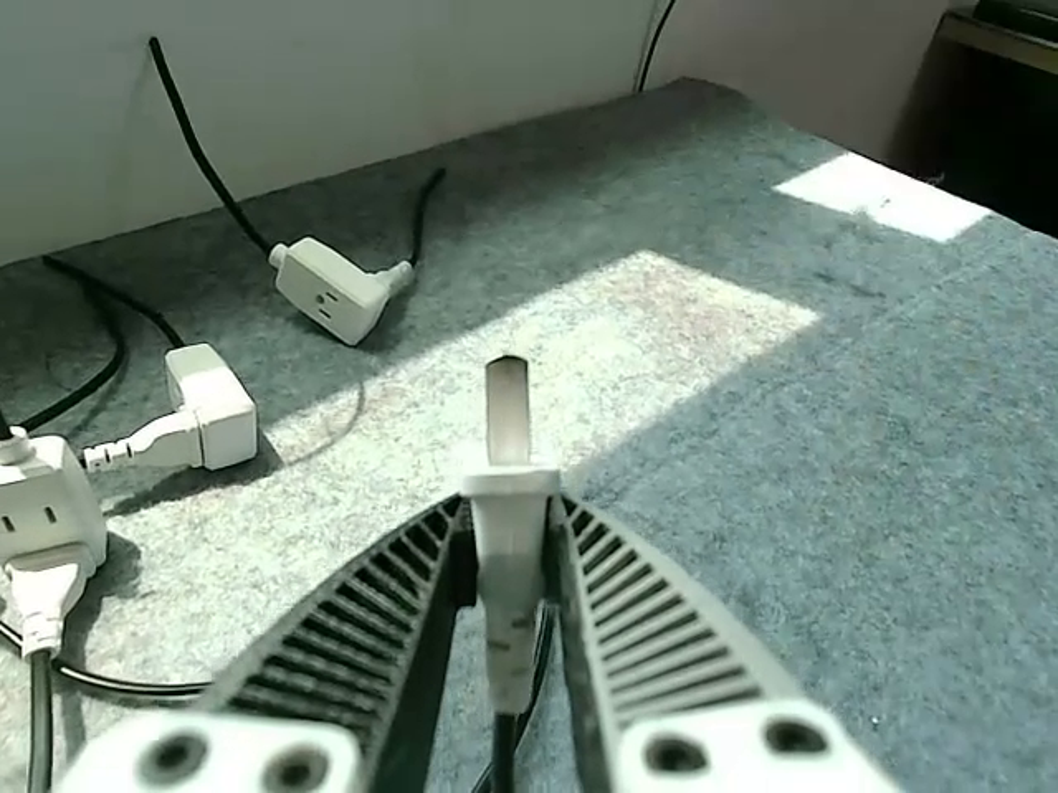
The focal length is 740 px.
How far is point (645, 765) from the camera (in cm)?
7.4
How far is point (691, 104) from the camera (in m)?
0.631
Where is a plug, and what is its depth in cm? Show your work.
Pixel: (343, 298)
Edge pixels: (294, 244), (385, 308)
Size in the image = √((385 − 294)² + (308 − 244)²) = 111 px
Physical size ≈ 5.1 cm
Distance = focal length × physical size ÷ size in the image = 740 × 5.1 ÷ 111 = 34.0 cm
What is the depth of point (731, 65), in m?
0.705
